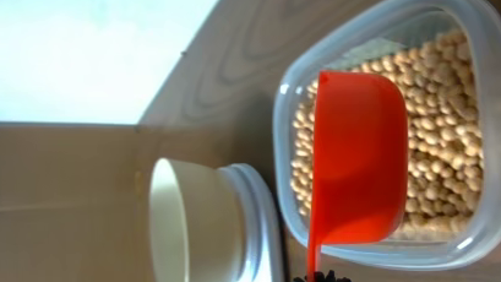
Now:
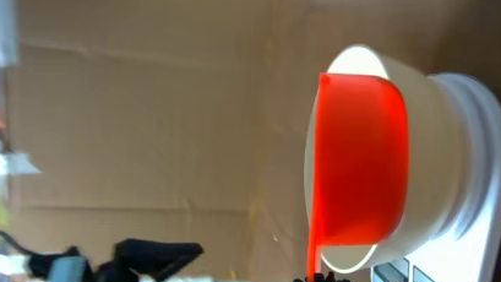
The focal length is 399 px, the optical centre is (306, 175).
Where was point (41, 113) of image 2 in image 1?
out of view
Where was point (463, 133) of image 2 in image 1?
[235, 197]
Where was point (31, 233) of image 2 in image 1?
out of view
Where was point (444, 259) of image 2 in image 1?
out of view
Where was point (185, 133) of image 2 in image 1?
[64, 271]
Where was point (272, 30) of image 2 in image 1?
[138, 161]
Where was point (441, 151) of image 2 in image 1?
[218, 210]
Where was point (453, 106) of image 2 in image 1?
[227, 183]
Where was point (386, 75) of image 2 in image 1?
[172, 172]
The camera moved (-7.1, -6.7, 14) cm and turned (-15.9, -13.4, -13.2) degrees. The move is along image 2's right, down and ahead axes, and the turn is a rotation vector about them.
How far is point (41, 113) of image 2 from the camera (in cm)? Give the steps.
Match in image 1: out of view, so can't triangulate
Depth by eye ≈ 92.5 cm
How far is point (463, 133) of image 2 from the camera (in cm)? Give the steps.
Match in image 1: (235, 197)
Lens distortion: small
Corrected for the turn = (235, 197) rotated by (15.9, 13.4, 13.2) degrees = (338, 79)
Parallax in x = 338 - 463 = -125 px
Pixels from centre = 338 - 306 = 32 px
Depth = (focal length × move right - pixels from centre × move ahead) / parallax = (399 × (-7.1) - 32 × 14) / (-125) = (-2832.9 - 448) / (-125) = -3280.9 / (-125) = 26.2 cm
